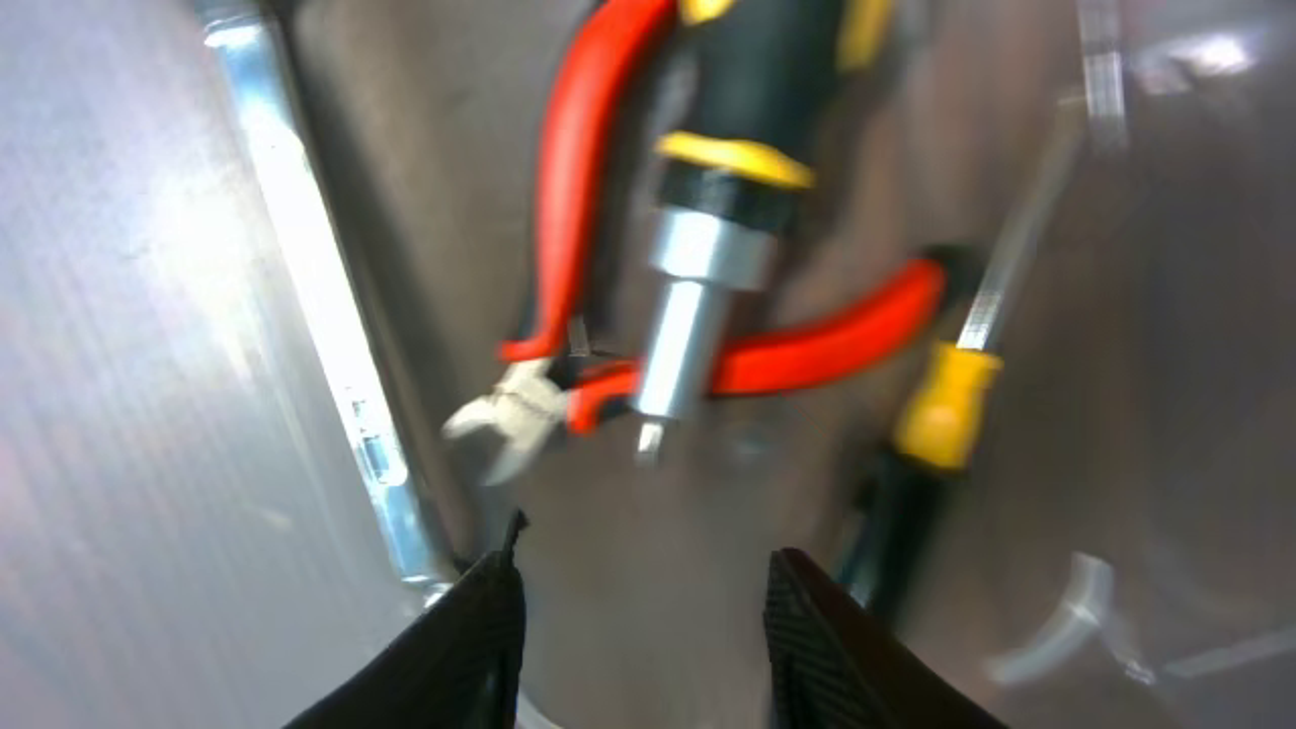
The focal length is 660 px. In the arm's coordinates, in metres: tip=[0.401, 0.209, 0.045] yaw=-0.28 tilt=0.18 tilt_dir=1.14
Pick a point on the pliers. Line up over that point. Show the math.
Pliers: pixel (547, 397)
Spot straight below the gripper: (636, 455)
Offset right in the picture ≈ -0.019 m
Offset up in the picture ≈ 0.018 m
Picture right, in the arm's axes = (cos(yaw), sin(yaw)) = (cos(-0.28), sin(-0.28)) = (0.961, -0.276)
Picture up, in the arm's axes = (-sin(yaw), cos(yaw)) = (0.276, 0.961)
Move = offset right * picture right + offset up * picture up = -0.019 * (0.961, -0.276) + 0.018 * (0.276, 0.961) = (-0.013, 0.023) m
Goal = tip + move = (0.401, 0.209) + (-0.013, 0.023) = (0.388, 0.232) m
Length of the move = sqrt((-0.013)^2 + 0.023^2) = 0.026 m
Lined up before the move (within 0.02 m)? 0.026 >= 0.02, so no
